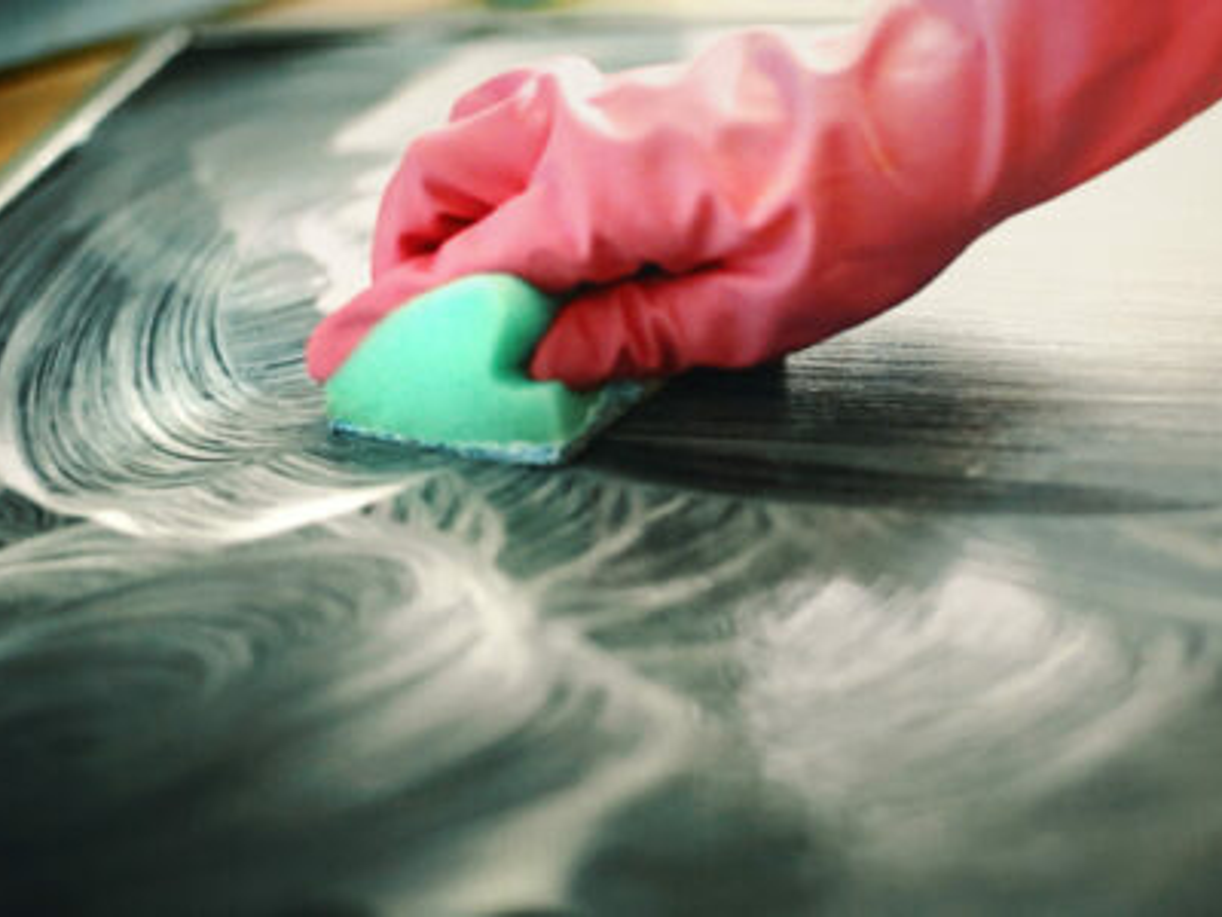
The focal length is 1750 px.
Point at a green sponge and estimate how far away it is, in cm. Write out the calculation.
Location: (468, 380)
Opposite edges: (343, 365), (640, 398)
Size in the image = √((640 − 343)² + (398 − 365)²) = 299 px
Physical size ≈ 8.5 cm
Depth = focal length × physical size / size in the image = 1750 × 8.5 / 299 = 49.7 cm
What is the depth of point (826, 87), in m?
0.463
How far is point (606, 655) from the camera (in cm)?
42.9
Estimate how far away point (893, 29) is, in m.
0.463
